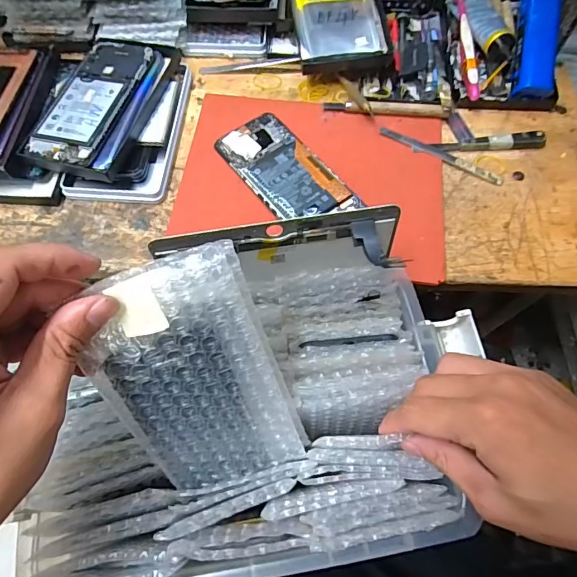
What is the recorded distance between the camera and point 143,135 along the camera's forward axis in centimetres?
41.7

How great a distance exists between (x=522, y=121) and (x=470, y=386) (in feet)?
1.088

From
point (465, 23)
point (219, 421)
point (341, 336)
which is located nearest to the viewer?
point (219, 421)

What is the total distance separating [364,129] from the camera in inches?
17.53

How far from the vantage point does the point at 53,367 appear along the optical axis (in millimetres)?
192

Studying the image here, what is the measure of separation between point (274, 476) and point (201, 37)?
46.1 centimetres

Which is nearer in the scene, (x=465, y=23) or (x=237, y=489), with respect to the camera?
(x=237, y=489)

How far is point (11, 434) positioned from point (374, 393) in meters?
0.214

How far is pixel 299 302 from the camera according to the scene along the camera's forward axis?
1.068ft

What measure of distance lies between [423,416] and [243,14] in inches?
17.40

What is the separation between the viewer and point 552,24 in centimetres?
43.4

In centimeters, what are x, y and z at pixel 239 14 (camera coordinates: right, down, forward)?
(-5.3, -29.5, 45.9)

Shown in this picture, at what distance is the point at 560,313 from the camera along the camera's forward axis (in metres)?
0.563

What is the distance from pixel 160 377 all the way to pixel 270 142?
0.918ft

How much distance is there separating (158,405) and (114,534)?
9.6 centimetres

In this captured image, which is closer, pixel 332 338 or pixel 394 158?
pixel 332 338

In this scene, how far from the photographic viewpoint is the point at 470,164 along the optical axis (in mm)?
429

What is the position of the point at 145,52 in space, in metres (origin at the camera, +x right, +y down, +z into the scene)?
(-0.149, -0.244, 0.438)

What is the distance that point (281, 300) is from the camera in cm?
32.7

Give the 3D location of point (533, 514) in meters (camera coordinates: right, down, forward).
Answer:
(0.121, 0.112, 0.220)

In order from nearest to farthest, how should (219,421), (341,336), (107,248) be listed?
(219,421) → (341,336) → (107,248)

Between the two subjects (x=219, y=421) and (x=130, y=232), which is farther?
(x=130, y=232)

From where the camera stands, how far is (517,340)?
0.963 meters
